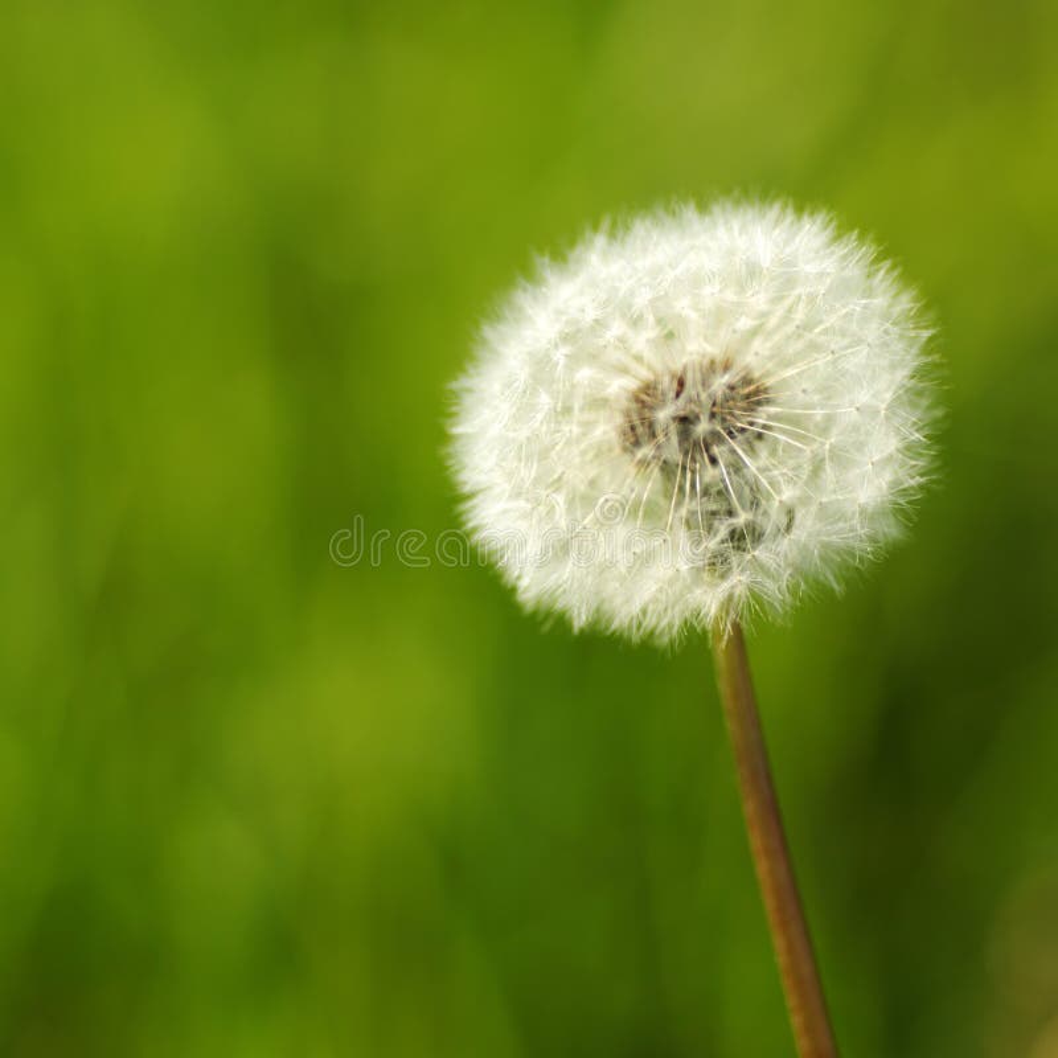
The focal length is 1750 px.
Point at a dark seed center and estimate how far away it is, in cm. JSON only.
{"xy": [693, 414], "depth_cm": 15.6}
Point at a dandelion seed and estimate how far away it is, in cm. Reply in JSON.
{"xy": [694, 418], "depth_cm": 15.6}
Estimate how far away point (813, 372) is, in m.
0.156
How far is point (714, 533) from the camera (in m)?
0.150
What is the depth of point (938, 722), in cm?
20.6
